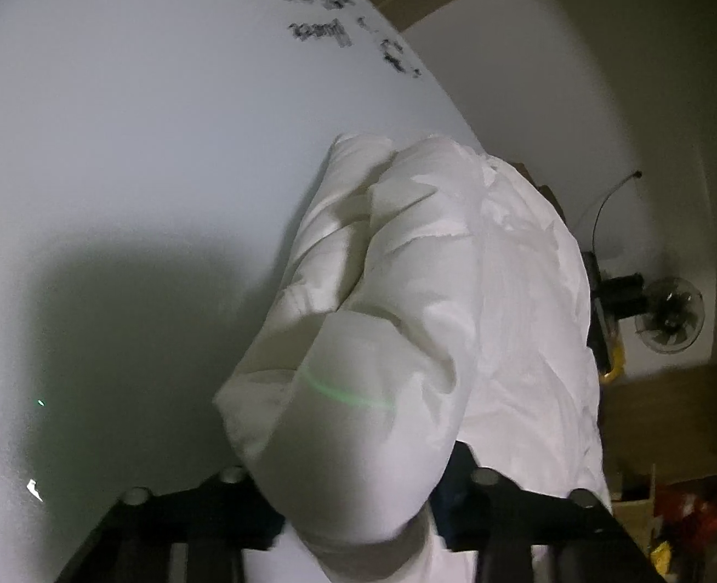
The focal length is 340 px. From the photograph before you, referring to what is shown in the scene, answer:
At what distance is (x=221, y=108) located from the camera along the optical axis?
0.148m

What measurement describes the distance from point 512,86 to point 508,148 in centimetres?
32.0

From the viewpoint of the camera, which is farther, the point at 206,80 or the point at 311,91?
the point at 311,91

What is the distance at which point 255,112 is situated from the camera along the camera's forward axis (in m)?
0.164

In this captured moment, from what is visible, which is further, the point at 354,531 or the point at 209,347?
the point at 209,347

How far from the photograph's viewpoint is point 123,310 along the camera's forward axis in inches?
3.85

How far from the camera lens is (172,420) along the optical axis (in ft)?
0.327

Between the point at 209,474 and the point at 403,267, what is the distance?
0.100 meters

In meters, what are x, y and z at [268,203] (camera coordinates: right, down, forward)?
(-0.043, -0.043, 0.156)

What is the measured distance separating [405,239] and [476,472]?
0.236 ft

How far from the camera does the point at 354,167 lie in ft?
0.595

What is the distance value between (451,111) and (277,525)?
0.474 metres

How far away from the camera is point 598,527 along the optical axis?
48mm

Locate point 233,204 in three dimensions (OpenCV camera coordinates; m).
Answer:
(-0.056, -0.040, 0.141)

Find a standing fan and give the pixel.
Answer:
[667,313]

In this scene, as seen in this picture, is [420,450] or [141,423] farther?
[141,423]

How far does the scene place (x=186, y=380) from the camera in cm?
10.8

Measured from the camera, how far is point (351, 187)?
17.0 centimetres
